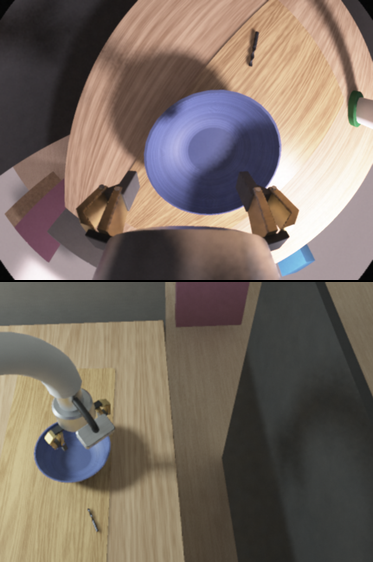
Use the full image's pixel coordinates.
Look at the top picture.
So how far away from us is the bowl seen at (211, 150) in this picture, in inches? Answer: Approximately 7.6 inches.
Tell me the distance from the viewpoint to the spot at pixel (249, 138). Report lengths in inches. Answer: It's 7.0 inches away.
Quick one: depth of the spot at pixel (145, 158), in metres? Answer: I'd estimate 0.152 metres.
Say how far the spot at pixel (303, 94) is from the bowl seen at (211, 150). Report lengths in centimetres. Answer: 18.2 centimetres or so.
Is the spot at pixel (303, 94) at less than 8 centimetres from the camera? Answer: No.
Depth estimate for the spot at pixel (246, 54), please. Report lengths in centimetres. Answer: It's about 14.9 centimetres away.
